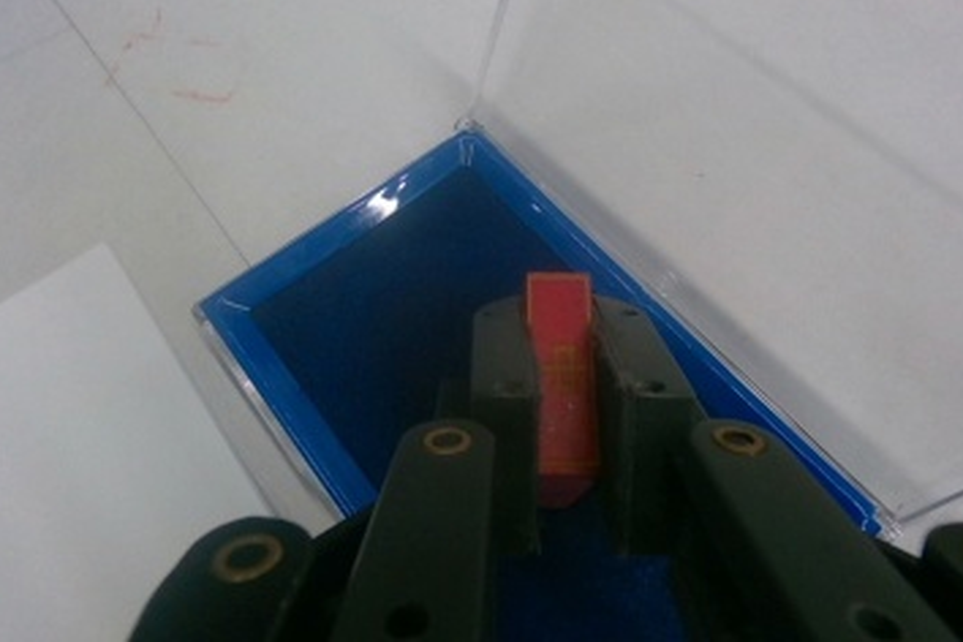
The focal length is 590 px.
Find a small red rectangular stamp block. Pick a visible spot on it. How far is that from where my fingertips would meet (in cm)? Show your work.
Where the fingertips would meet: at (548, 349), depth ~ 11.2 cm
Small red rectangular stamp block: at (556, 292), depth ~ 10.4 cm
Forward = object depth - fingertip depth = 10.4 - 11.2 = -0.8 cm
Right of the fingertips ~ 0.1 cm
Down from the fingertips ~ -1.0 cm
Straight-line distance = sqrt(forward**2 + right**2 + down**2) = sqrt((-0.8)**2 + 0.1**2 + (-1.0)**2) = 1.3 cm
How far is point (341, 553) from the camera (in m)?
0.07
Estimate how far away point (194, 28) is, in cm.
19.8
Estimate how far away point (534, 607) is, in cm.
11.2
